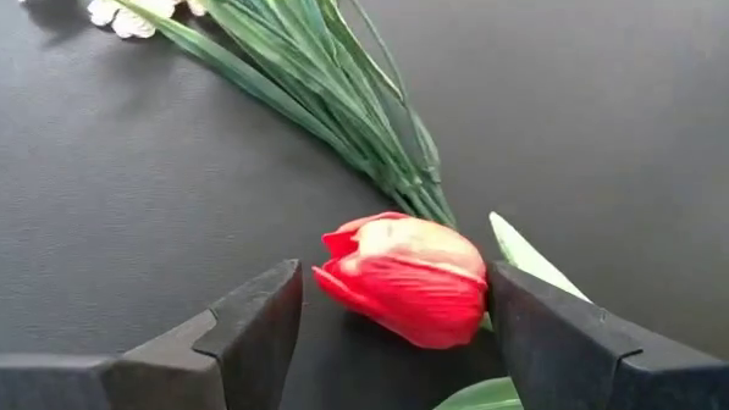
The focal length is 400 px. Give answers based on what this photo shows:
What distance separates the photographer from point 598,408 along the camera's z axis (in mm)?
63

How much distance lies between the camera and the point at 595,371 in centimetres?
6.4

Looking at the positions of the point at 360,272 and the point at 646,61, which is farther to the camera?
the point at 646,61

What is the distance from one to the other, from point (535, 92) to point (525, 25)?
40 millimetres

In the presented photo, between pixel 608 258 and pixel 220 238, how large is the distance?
13.5cm

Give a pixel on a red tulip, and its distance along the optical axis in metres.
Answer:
(410, 280), 0.100 metres

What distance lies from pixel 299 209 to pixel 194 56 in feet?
0.26

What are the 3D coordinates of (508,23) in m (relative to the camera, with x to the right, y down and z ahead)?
(0.067, -0.085, 0.185)

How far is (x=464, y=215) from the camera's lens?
0.14 meters

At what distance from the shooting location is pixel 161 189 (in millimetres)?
131

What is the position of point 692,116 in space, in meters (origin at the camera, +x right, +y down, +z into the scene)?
(0.145, -0.039, 0.175)

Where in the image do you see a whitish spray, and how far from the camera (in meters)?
(132, 27), 0.156 meters

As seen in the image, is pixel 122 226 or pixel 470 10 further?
pixel 470 10

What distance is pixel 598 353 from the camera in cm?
6.3

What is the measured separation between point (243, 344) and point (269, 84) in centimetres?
10.7

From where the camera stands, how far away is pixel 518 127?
160 millimetres

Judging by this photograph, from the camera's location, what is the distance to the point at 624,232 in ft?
0.48

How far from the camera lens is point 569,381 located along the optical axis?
70mm

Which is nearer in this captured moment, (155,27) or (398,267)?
(398,267)
